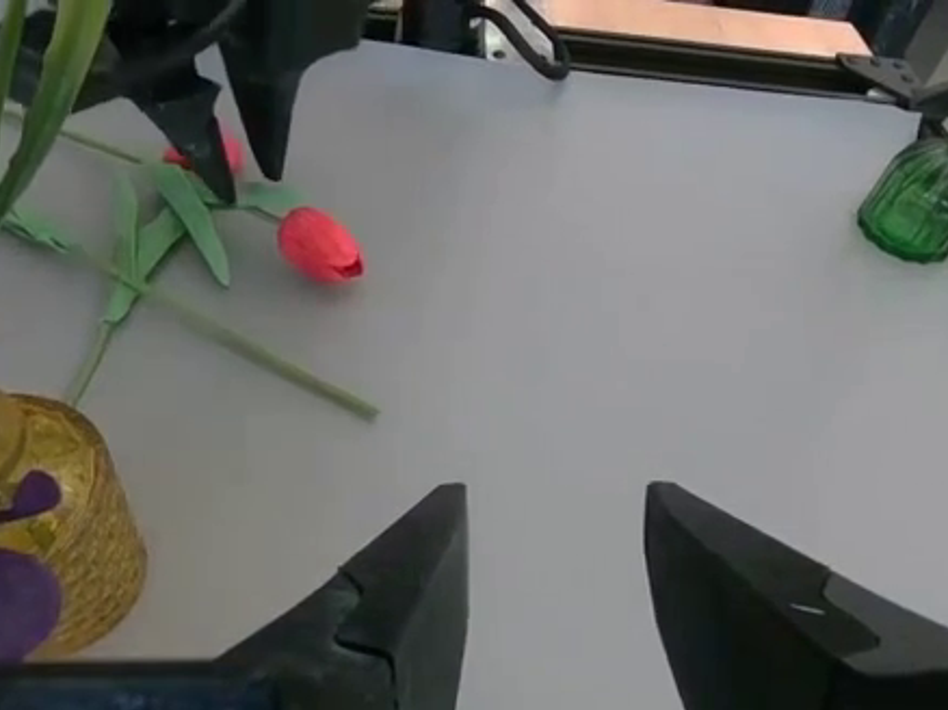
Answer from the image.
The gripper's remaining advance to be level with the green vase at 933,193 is 345 mm.
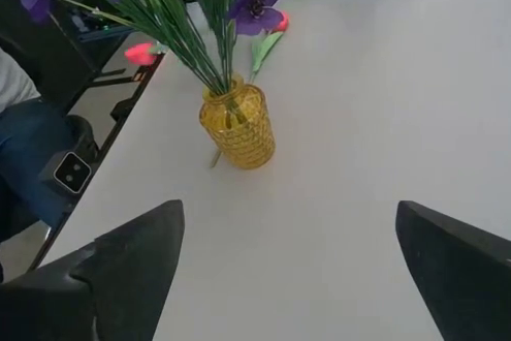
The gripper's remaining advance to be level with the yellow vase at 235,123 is 232 mm.
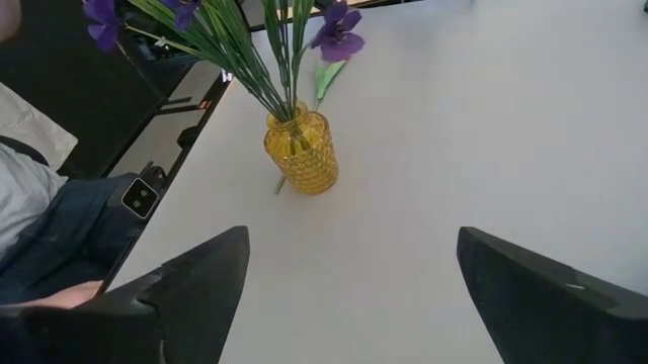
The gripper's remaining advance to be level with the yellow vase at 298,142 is 235 mm.
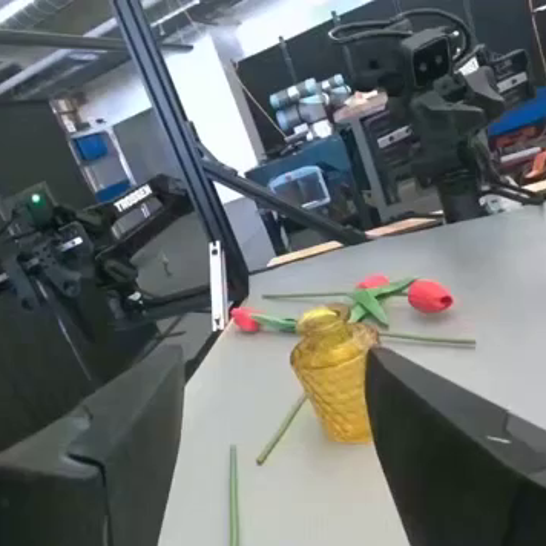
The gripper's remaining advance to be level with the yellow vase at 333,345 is 236 mm.
